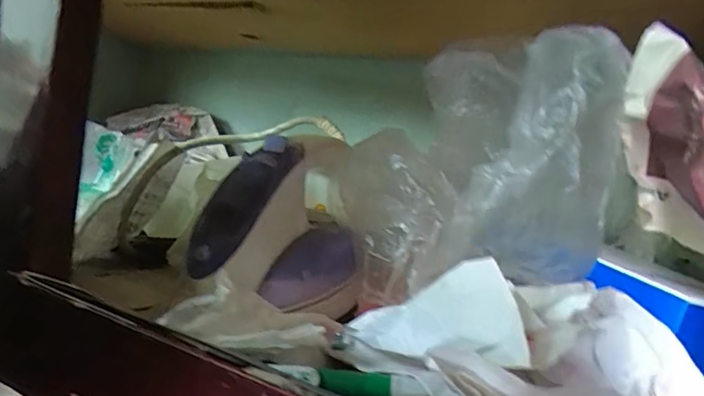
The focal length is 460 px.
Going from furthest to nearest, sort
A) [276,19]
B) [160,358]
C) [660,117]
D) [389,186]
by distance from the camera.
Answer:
[276,19], [389,186], [660,117], [160,358]

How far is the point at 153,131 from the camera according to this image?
2.080ft

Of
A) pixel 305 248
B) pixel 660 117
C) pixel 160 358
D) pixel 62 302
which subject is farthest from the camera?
pixel 305 248

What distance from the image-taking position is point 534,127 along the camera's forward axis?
0.182 m

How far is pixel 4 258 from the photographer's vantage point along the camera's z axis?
0.614 feet

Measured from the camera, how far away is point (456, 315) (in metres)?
0.185

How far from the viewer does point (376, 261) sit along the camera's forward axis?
0.832 ft

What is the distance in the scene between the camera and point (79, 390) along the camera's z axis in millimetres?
168

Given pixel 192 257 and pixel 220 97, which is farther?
pixel 220 97

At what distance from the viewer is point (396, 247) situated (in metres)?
0.246

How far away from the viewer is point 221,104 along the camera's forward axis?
647mm

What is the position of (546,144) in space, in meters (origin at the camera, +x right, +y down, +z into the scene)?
(0.074, -0.020, 0.175)

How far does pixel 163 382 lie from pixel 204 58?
548mm

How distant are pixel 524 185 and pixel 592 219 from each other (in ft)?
0.158

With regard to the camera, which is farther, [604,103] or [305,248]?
[305,248]

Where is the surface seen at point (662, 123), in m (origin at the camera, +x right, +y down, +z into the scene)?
(0.137, -0.033, 0.204)

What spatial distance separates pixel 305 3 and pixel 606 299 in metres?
0.325

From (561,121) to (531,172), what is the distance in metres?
0.024

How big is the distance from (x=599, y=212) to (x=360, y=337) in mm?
123

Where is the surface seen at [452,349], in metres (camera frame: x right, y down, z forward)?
(0.035, 0.052, 0.158)

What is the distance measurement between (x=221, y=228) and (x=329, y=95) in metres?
0.376

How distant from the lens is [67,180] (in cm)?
19.7

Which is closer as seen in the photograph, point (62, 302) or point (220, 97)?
point (62, 302)
